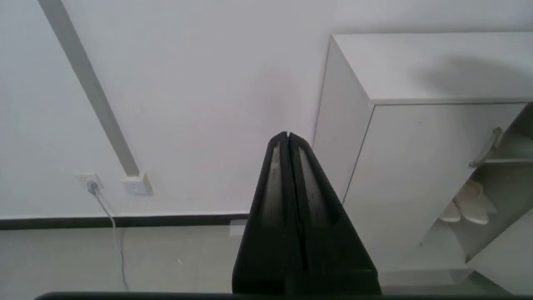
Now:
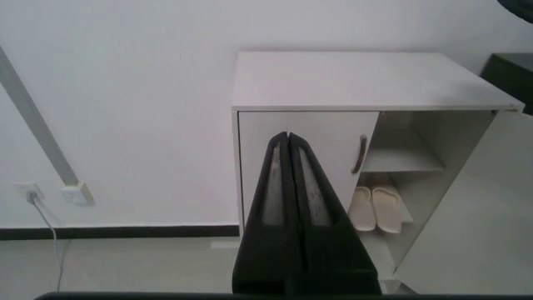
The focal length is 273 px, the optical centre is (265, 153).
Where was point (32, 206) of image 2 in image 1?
[92, 196]
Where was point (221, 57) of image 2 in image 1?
[309, 40]
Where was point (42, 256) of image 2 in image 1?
[102, 244]
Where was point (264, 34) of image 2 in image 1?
[360, 14]
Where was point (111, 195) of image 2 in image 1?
[171, 185]
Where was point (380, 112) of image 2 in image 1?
[526, 103]
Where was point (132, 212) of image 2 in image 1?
[190, 202]
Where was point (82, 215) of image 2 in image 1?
[140, 204]
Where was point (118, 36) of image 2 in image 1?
[203, 19]
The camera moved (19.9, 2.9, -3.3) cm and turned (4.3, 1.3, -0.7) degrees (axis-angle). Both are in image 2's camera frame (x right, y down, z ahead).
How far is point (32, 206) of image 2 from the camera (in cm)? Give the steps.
Same point in image 1: (92, 196)
Lens distortion: small
With the camera's turn undone = (92, 196) rotated by (-4.3, -1.3, 0.7) degrees = (80, 216)
Shift in x = 80 − 32 = 48 px
Pixels from centre = 80 − 265 = -185 px
Depth = (focal length × move right − pixels from centre × move ahead) ÷ shift = (273 × 19.9 − (-185) × (-3.3)) ÷ 48 = (5432.7 − 610.5) ÷ 48 = 4822.2 ÷ 48 = 100.5 cm
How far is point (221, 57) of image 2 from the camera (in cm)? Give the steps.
Same point in image 1: (309, 40)
Lens distortion: small
With the camera's turn undone = (309, 40) rotated by (-4.3, -1.3, 0.7) degrees = (303, 64)
Shift in x = 303 − 221 = 82 px
Pixels from centre = 303 − 265 = 38 px
Depth = (focal length × move right − pixels from centre × move ahead) ÷ shift = (273 × 19.9 − 38 × (-3.3)) ÷ 82 = (5432.7 − (-125.4)) ÷ 82 = 5558.1 ÷ 82 = 67.8 cm
